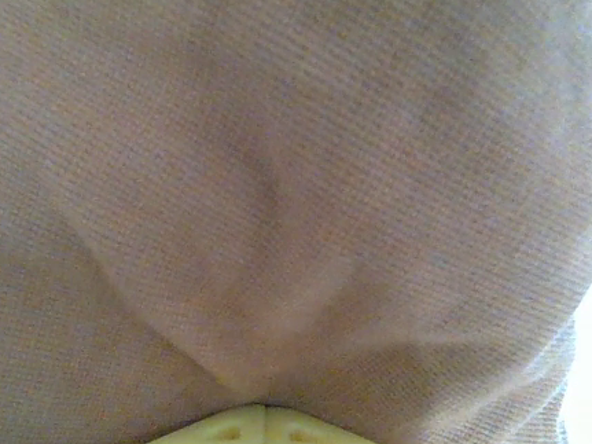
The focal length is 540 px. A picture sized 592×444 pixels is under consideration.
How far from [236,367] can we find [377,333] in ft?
0.07

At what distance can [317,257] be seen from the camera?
0.07m

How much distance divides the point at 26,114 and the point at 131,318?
0.100 feet

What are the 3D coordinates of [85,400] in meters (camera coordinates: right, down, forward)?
(-0.030, 0.026, 0.076)

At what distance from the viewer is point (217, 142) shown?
0.07m

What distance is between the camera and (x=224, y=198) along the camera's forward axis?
0.07m

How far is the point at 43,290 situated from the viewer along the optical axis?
72mm

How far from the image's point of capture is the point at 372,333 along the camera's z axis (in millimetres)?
75

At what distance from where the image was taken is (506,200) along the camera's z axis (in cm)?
6.7

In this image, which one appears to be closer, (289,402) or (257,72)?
(257,72)

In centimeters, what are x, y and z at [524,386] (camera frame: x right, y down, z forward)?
(3.4, 2.5, 8.3)

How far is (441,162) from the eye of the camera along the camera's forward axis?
65mm

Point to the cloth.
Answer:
[245, 176]

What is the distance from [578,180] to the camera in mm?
69

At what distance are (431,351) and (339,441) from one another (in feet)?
0.06
